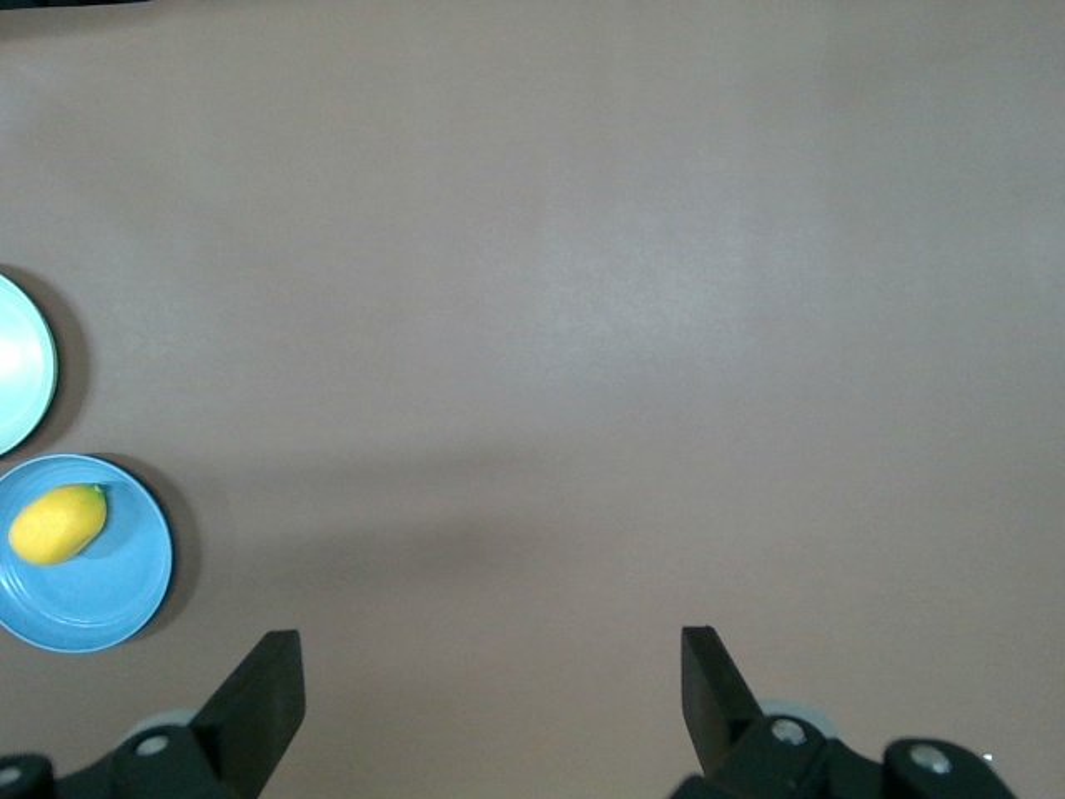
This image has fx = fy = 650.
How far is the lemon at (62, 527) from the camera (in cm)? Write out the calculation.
True size ≈ 6.2 cm
Edges: (40, 496), (79, 550)
Size in the image = √((79 - 40)² + (550 - 496)²) = 67 px
Depth = focal length · true size / size in the image = 650 · 6.2 / 67 = 60.1 cm
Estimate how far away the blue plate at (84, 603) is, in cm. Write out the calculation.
True size ≈ 19.6 cm
Edges: (86, 456), (86, 651)
Size in the image = 651 - 456 = 195 px
Depth = focal length · true size / size in the image = 650 · 19.6 / 195 = 65.3 cm
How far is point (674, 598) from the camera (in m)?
0.644
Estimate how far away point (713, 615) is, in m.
0.645
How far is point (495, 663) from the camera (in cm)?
65.2
